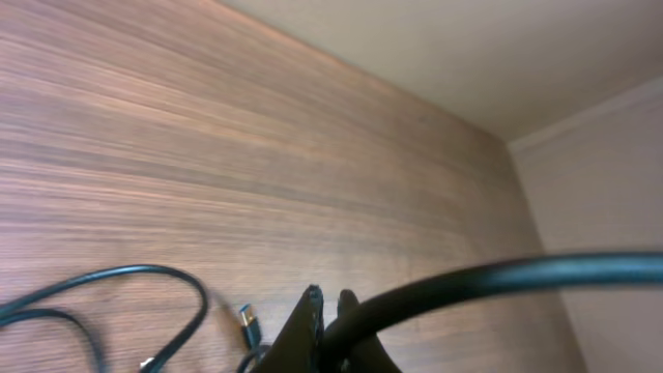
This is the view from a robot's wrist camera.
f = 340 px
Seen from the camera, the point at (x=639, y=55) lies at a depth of 22.2 inches.
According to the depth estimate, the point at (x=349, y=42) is 18.5 inches from the camera.
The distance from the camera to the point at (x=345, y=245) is 14.5 inches.
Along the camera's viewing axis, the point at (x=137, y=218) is 9.8 inches out.
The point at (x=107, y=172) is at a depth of 9.7 inches.
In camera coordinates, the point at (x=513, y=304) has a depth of 21.7 inches.
